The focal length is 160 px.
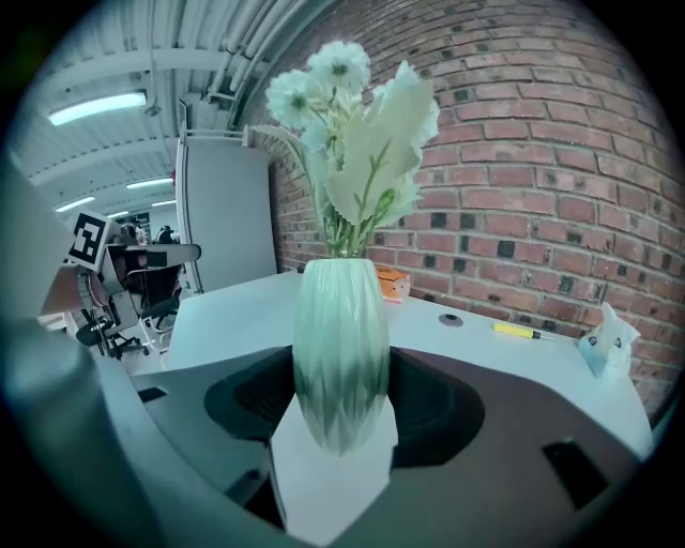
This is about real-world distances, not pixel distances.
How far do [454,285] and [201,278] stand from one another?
1125 mm

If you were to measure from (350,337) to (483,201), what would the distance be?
44.8cm

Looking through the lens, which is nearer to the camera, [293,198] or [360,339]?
[360,339]

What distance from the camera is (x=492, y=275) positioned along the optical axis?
12.53 inches

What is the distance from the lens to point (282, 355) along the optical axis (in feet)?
0.26

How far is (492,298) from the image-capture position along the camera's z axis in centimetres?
32.5

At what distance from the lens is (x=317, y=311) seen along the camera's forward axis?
7.1 cm

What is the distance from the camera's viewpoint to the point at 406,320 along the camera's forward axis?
356 mm

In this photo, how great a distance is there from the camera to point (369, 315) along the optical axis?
0.07 m

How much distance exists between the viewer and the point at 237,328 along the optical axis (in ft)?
1.13

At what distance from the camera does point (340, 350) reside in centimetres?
6.8

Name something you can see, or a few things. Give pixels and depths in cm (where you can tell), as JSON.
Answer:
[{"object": "flowers", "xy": [354, 133]}, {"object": "pale green ribbed vase", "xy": [340, 348], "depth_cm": 6.8}]

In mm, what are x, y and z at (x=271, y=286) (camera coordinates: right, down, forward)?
(-283, 57, 613)

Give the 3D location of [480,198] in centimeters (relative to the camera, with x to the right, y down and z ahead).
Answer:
(32.9, -17.7, 30.1)

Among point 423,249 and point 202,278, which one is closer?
point 423,249

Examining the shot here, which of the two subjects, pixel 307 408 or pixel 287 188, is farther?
pixel 287 188

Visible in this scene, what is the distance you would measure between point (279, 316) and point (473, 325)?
47.3 centimetres

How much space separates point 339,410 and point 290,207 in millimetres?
986
